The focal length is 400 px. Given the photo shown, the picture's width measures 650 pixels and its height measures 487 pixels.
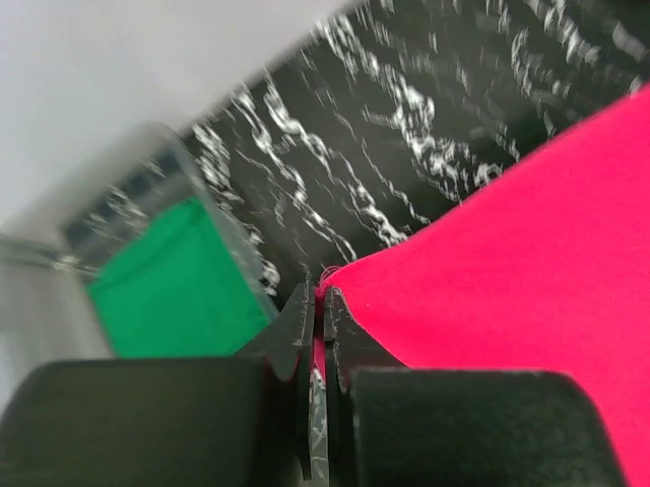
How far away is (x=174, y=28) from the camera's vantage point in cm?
45.0

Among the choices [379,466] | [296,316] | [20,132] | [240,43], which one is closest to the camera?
[379,466]

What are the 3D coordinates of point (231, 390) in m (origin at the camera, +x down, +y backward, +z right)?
(0.012, -0.033, -0.008)

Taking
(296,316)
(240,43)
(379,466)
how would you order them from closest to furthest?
(379,466) → (296,316) → (240,43)

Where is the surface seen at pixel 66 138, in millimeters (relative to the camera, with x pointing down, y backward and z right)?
(-135, -485, -322)

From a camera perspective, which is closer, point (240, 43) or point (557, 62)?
point (557, 62)

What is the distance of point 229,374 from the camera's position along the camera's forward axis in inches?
1.33

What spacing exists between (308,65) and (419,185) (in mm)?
241

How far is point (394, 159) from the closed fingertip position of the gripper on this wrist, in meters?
0.379

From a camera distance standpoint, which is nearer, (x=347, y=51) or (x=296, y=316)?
(x=296, y=316)

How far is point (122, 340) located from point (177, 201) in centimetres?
19.7

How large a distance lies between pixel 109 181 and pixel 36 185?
90mm

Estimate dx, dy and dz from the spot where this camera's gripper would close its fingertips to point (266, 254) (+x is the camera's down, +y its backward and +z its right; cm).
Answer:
(-1.0, -35.8, -7.5)

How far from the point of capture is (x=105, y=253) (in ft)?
1.847

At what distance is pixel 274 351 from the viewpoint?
8.6 cm

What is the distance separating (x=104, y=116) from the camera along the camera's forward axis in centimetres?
49.0

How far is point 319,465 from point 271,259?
0.243 m

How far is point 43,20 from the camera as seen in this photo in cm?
37.1

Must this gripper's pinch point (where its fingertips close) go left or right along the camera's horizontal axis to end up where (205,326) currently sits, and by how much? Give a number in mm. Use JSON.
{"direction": "left", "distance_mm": 143}

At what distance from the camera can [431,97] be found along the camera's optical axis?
50.2 cm

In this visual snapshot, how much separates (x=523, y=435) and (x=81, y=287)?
63.4 centimetres

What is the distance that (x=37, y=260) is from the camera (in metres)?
0.566

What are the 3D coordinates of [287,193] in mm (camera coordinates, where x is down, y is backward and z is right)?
(-71, -519, -50)

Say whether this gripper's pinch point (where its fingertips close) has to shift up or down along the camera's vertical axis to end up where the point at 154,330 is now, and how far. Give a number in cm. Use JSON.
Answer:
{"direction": "down", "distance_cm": 8.4}

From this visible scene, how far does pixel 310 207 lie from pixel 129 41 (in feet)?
0.901

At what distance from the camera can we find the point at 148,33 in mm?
437

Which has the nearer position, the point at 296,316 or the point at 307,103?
the point at 296,316
